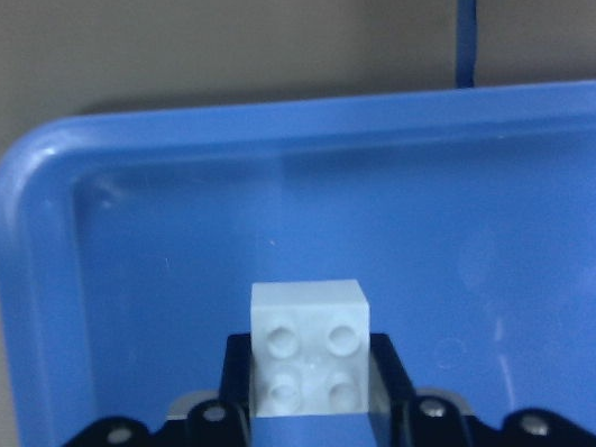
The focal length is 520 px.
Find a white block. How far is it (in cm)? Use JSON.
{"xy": [310, 326], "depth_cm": 14.3}
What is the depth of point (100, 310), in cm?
21.1
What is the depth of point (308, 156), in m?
0.211
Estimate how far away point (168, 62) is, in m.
0.206
